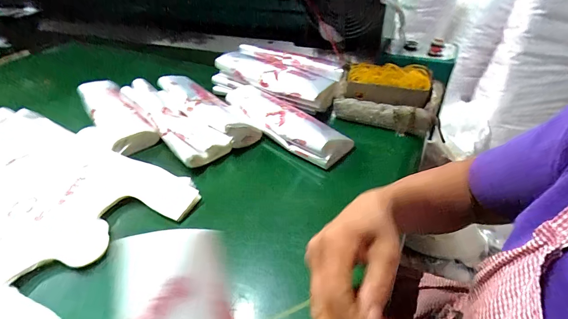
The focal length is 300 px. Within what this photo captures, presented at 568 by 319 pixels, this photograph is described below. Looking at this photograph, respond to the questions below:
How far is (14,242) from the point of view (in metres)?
0.42

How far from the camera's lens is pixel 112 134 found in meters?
0.61

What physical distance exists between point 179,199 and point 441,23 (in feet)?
5.57

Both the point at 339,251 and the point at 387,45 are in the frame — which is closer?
the point at 339,251

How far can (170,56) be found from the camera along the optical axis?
100.1 centimetres

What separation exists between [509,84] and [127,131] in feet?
4.99

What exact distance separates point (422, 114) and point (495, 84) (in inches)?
41.65

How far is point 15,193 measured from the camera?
1.606 feet

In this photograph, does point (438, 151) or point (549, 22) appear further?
point (549, 22)

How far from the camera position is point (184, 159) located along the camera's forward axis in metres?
0.53

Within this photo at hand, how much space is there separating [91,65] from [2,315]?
3.725 feet

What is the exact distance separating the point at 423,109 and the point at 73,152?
0.68 meters

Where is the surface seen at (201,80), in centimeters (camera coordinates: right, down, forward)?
(-29.6, -28.5, 106.5)

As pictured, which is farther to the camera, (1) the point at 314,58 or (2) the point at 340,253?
(1) the point at 314,58

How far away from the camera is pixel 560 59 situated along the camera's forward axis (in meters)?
1.22

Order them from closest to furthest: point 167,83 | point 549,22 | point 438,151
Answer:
point 167,83
point 438,151
point 549,22

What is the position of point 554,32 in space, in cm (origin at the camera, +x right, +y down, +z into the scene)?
(109.7, -51.5, 120.2)

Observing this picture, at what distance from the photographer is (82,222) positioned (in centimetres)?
44.5

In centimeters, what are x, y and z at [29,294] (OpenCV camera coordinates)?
(-31.5, 16.6, 36.7)

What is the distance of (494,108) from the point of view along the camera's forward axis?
4.466 feet

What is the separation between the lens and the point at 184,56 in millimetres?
965

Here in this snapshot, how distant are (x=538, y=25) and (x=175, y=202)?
1551mm

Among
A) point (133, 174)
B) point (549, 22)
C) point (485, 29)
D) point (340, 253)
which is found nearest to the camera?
point (340, 253)
